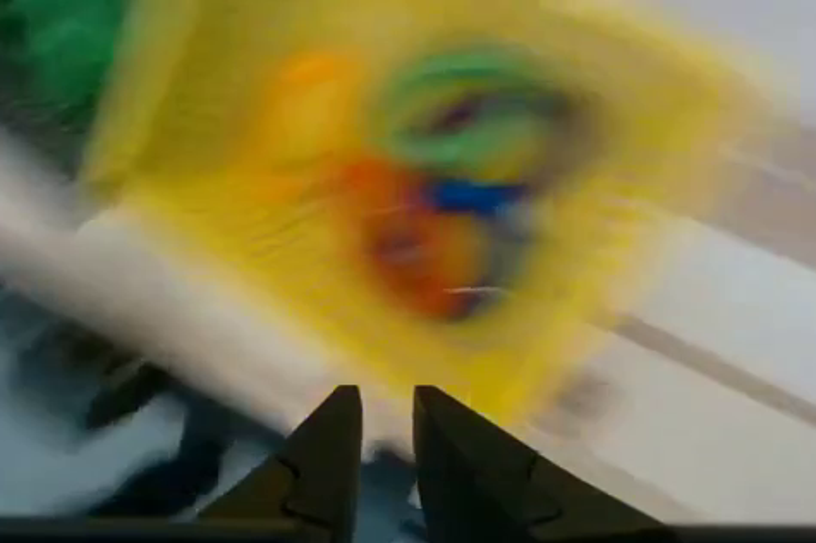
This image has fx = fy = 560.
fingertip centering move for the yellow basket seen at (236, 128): Left 5.0 centimetres and up 4.6 centimetres
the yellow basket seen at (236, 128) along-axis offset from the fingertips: 13.8 centimetres
